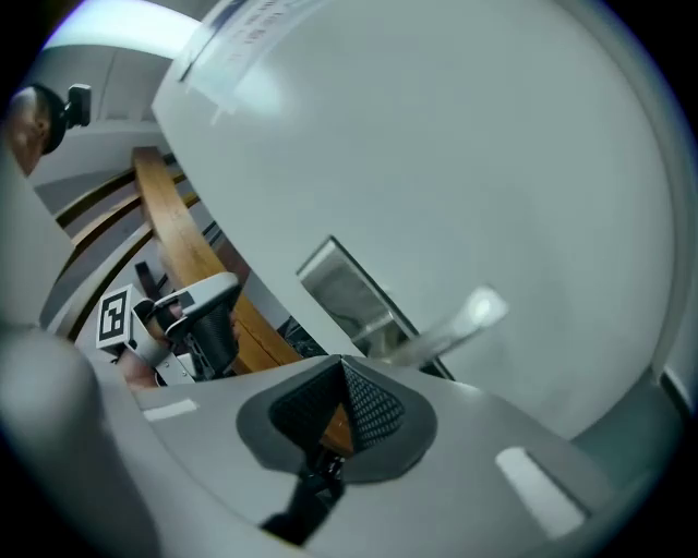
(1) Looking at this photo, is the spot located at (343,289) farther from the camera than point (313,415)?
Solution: Yep.
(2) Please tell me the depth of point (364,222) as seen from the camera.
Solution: Looks like 7 inches.
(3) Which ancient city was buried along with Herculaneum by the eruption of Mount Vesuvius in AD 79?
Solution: Pompeii
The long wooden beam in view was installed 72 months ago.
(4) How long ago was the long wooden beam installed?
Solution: It was installed 72 months ago.
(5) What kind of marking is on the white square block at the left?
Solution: It has a black-and-white square pattern, like a coded marker.
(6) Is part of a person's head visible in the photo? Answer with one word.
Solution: Yes
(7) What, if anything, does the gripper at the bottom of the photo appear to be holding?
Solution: It does not appear to be holding anything.
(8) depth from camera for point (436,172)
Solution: Point (436,172) sits about 6 inches away.
